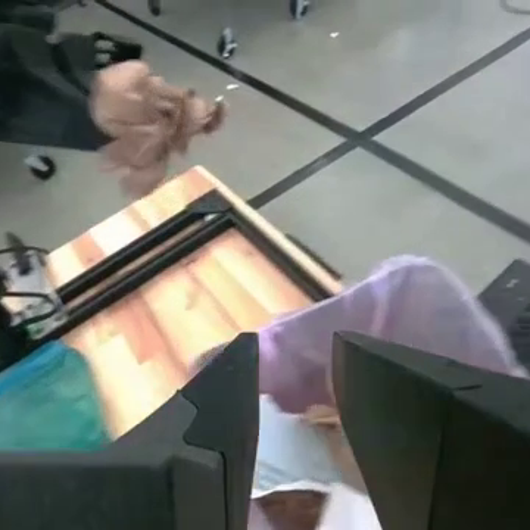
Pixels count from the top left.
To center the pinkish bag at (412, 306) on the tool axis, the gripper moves 0.104 meters to the right and 0.088 meters down.
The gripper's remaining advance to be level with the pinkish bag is 0.209 meters.
